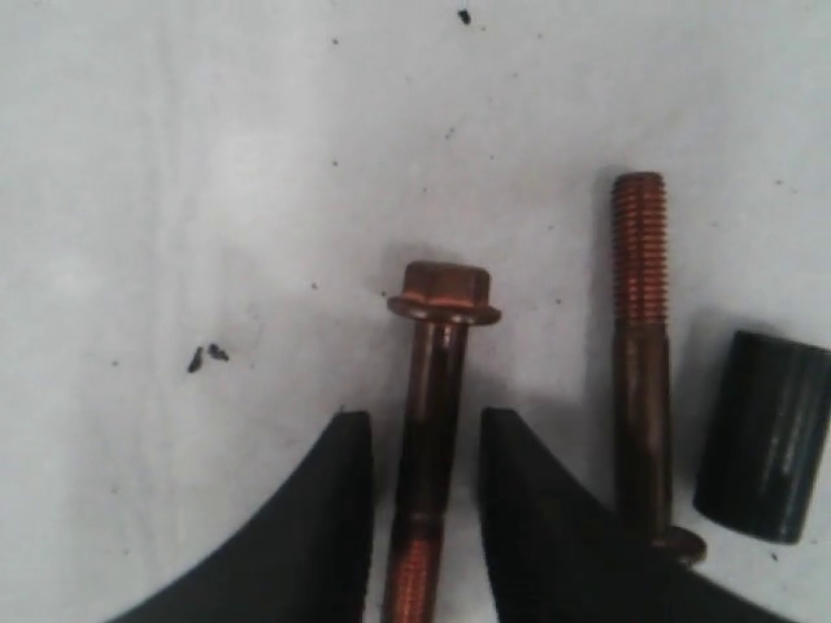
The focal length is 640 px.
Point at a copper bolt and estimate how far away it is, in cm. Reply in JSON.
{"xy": [435, 427], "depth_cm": 11.3}
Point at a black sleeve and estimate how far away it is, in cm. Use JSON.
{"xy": [766, 435], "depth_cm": 11.1}
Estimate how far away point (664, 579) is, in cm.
6.6
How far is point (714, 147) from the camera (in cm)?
12.3
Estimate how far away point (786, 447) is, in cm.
11.1
